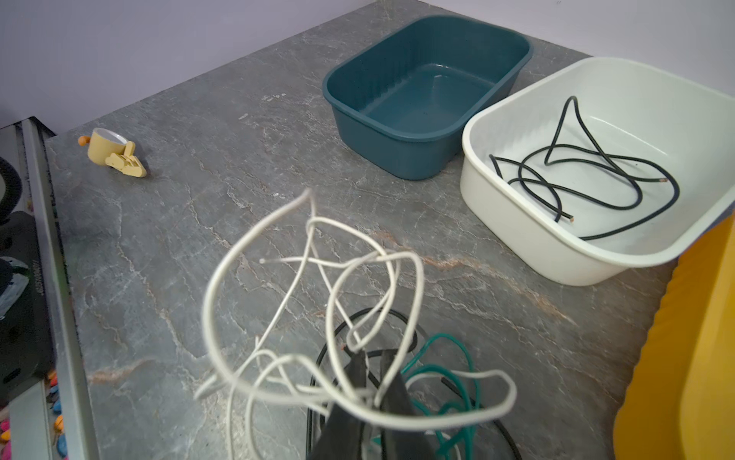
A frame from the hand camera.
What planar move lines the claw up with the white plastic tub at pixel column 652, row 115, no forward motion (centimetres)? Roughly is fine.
right 30 centimeters / up 6 centimeters
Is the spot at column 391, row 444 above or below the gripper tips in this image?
below
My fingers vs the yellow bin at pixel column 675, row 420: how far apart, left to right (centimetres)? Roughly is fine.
right 14 centimeters
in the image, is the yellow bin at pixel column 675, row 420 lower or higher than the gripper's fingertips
lower
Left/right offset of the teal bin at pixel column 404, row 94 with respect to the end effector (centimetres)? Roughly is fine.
right 5 centimeters
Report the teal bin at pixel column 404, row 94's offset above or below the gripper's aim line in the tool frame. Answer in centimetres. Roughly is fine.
up 7 centimeters
